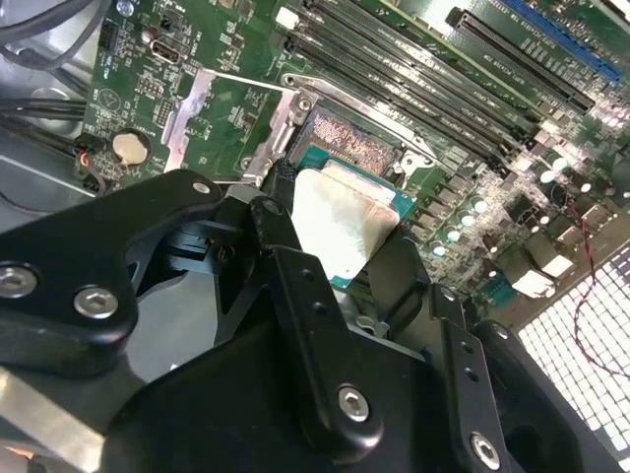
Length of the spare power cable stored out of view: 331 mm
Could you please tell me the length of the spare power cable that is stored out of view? 331 mm
Give me the range from the camera to pixel (345,139). In centimetres, please. Number only. 22.5
How far is pixel (126,33) from me, looking through this camera? In centimetres, please. Number only. 19.9
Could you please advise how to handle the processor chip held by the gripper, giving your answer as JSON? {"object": "processor chip", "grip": "hold gently by the edges", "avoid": "touching the contacts or the socket pins", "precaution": "guard against static discharge"}
What's the spatial distance between pixel (345,139) and the spot seen at (188,103)? In centimetres, please. Number only. 9.1
Of the two, the spot seen at (188,103) and pixel (586,251), which one is farther back? pixel (586,251)
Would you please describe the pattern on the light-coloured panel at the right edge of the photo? It has a grid pattern of crossing dark lines over a pale background.
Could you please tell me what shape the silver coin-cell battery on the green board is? The coin-cell battery is round, like a flat disc.
